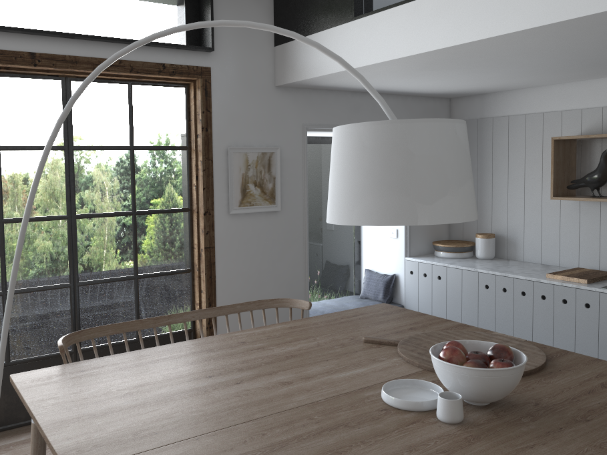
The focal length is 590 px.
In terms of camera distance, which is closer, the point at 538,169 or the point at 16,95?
the point at 16,95

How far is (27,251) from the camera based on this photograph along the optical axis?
3.51m

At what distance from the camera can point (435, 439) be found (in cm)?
179

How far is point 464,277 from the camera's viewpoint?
4711 mm

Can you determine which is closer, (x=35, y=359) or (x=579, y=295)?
(x=35, y=359)

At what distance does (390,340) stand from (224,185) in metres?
1.88

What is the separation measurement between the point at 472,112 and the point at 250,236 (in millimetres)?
2355

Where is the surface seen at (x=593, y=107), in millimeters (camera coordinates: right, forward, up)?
(2101, 4377, 878)

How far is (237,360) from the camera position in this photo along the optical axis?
8.19 feet

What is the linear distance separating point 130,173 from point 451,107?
3022 mm

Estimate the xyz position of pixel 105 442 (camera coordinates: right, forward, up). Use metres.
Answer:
(-0.59, 1.76, -0.64)

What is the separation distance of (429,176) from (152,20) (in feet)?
9.44

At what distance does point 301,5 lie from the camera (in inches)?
156

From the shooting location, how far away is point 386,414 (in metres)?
1.96

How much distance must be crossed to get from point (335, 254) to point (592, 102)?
243 cm

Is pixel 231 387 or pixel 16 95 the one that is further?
pixel 16 95

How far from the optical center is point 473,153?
523 cm

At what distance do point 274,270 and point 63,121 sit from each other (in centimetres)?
269

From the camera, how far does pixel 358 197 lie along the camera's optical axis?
1.65 meters

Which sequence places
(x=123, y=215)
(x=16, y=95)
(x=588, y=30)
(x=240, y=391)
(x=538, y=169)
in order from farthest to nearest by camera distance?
(x=538, y=169) → (x=123, y=215) → (x=16, y=95) → (x=588, y=30) → (x=240, y=391)

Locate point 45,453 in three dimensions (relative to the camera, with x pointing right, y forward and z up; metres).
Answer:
(-1.03, 2.34, -0.90)

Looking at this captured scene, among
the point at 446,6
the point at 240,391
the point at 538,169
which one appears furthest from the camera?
the point at 538,169

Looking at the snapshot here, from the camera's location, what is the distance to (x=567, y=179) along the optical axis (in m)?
4.45
